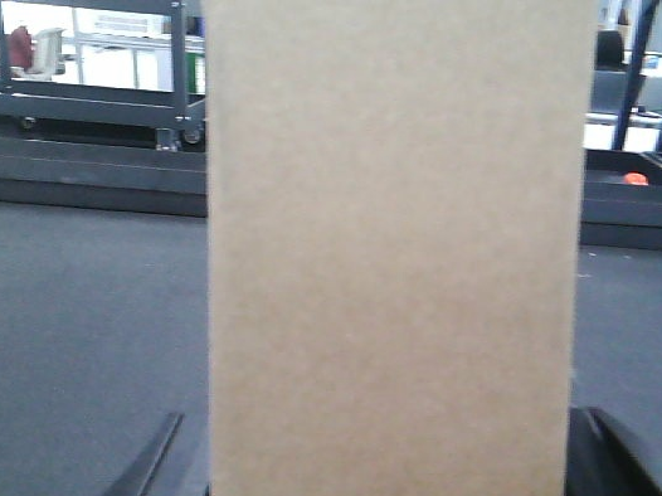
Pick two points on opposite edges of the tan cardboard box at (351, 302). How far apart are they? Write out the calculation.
Physical size ≈ 5.0 cm
Endpoints: (209, 302), (573, 302)
Size in pixels = 573 − 209 = 364 px
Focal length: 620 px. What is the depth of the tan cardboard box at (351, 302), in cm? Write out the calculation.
Depth = focal length × physical size / size in pixels = 620 × 5.0 / 364 = 8.5 cm
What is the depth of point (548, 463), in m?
0.088
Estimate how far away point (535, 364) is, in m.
0.087
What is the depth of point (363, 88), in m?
0.083
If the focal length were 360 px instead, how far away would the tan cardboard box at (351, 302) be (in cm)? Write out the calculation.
Depth = focal length × physical size / size in pixels = 360 × 5.0 / 364 = 4.9 cm
